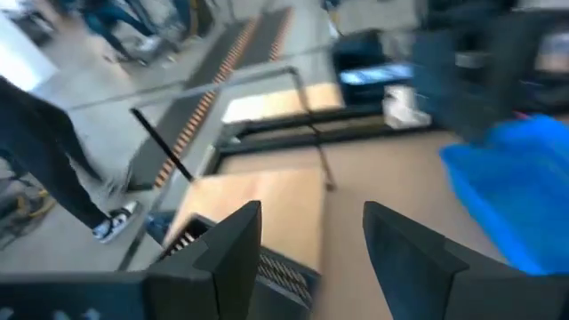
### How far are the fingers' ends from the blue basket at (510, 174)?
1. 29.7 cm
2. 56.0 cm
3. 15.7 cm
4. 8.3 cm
1.

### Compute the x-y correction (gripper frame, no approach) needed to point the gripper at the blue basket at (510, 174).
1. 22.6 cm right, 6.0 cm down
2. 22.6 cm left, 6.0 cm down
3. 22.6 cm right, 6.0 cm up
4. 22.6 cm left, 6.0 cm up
1.

